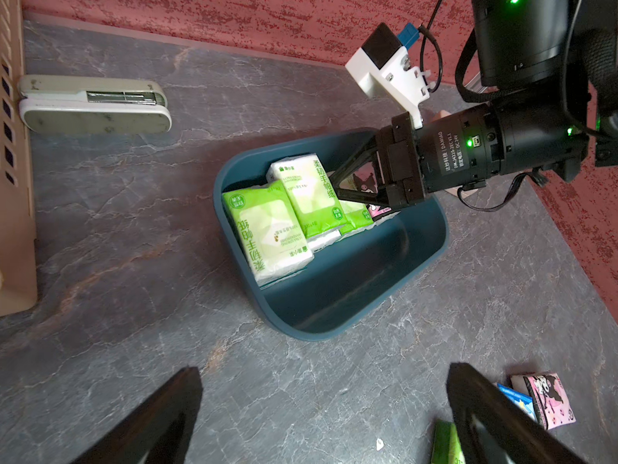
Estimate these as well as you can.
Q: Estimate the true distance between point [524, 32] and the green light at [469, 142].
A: 0.066 m
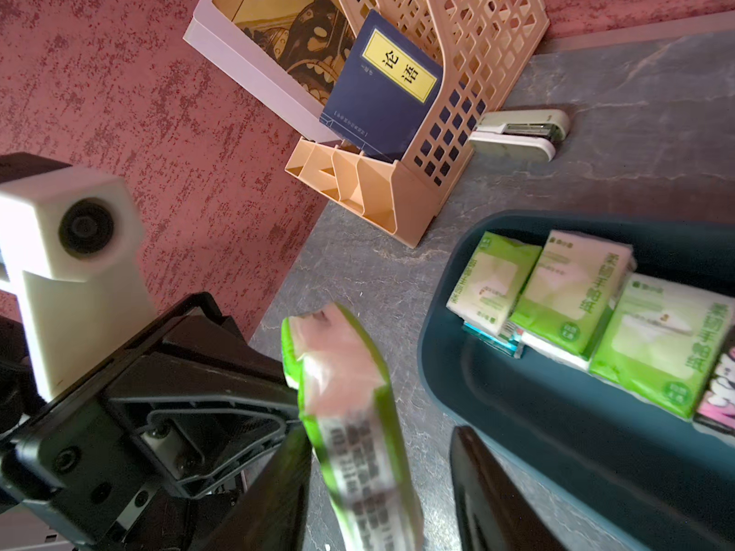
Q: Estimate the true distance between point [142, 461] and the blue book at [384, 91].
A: 0.399 m
